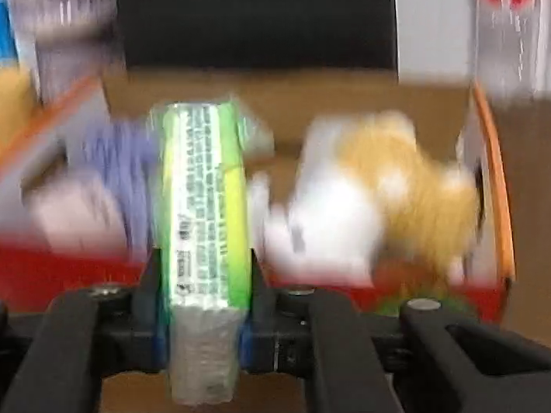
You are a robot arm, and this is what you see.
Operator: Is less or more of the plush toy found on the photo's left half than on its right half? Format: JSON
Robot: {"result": "less"}
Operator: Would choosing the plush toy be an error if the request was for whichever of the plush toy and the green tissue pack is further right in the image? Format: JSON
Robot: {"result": "no"}
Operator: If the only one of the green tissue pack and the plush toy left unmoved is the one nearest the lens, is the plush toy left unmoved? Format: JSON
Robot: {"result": "no"}
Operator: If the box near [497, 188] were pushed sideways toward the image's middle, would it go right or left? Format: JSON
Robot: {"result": "left"}
